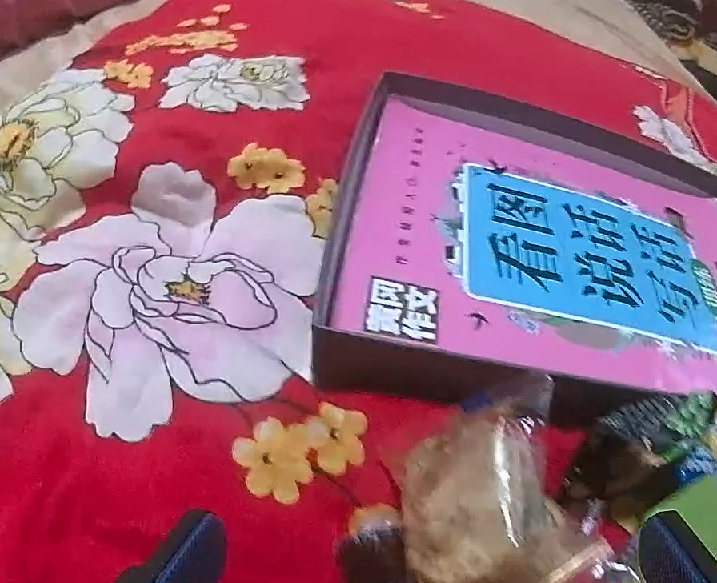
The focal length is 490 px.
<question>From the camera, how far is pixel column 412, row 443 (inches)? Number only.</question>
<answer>6.6</answer>
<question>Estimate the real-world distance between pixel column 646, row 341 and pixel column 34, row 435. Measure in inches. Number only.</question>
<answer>11.2</answer>
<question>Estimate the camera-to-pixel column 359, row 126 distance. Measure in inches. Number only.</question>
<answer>10.2</answer>
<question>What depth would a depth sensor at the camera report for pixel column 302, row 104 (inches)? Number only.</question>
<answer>12.2</answer>
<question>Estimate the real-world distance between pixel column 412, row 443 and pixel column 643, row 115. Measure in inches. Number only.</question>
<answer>17.9</answer>
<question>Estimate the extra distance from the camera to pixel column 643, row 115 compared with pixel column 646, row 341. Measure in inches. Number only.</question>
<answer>8.5</answer>
